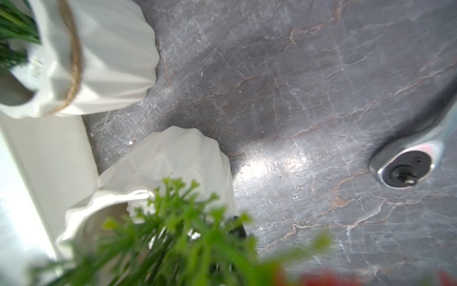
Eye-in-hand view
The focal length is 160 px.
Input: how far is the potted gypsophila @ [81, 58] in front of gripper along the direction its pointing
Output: Roughly 3 cm.
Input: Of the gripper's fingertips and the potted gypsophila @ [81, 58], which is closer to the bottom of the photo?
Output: The gripper's fingertips.
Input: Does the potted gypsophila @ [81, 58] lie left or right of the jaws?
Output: Left.
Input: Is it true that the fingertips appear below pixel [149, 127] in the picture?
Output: Yes.
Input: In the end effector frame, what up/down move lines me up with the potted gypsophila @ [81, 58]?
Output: Up 9 cm.
